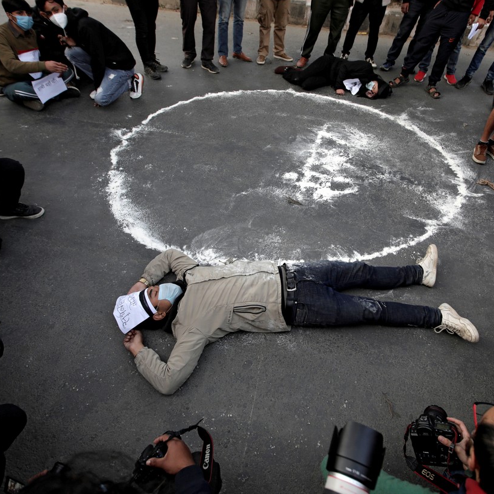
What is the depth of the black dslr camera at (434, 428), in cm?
183.9
